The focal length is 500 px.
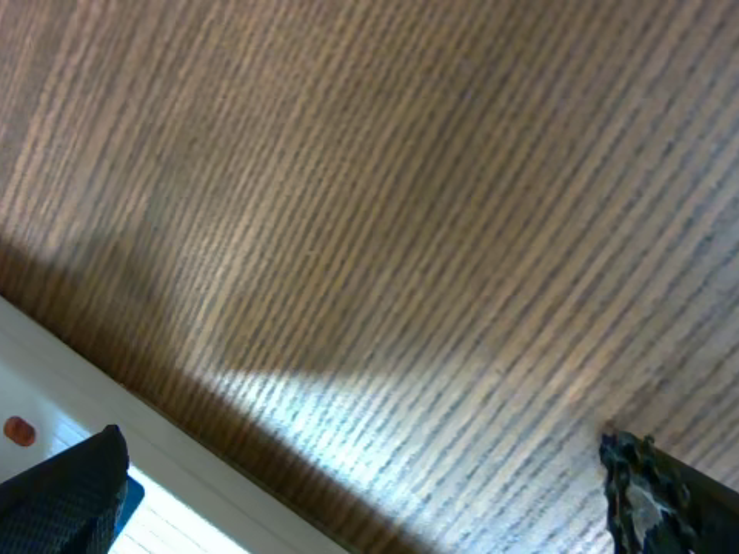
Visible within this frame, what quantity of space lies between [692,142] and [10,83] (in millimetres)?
147

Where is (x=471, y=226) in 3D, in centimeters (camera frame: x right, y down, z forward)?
(2.0, -1.0, 9.8)

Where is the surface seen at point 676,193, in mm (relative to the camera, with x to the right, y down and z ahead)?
(54, -15, 88)

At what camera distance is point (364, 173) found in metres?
0.10

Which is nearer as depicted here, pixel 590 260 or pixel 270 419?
pixel 590 260

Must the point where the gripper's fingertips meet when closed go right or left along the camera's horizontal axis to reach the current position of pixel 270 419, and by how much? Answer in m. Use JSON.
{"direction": "left", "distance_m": 0.023}

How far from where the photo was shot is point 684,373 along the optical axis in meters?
0.09

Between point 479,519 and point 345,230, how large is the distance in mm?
69

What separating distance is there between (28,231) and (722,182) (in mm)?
152

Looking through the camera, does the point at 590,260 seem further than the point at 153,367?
No

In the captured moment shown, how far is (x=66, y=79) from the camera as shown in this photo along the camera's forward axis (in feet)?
0.37

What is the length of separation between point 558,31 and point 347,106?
41 millimetres

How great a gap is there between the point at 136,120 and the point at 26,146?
3.2cm

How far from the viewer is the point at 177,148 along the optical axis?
110mm

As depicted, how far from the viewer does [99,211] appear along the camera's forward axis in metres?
0.12

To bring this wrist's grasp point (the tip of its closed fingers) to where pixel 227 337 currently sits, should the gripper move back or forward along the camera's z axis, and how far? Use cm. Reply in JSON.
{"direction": "forward", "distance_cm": 2.1}

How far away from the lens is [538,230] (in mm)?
95

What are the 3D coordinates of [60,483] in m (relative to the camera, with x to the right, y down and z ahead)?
(-0.046, 0.031, 0.074)

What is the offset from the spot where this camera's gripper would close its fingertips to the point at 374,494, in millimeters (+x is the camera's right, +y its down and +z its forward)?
(2, 15, 19)

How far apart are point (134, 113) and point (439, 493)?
109 millimetres

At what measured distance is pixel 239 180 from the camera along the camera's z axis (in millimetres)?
108

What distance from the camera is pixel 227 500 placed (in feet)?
0.36

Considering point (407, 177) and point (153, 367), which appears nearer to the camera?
point (407, 177)

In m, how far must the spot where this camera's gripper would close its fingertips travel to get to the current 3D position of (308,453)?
0.03

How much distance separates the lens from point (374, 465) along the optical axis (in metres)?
0.11
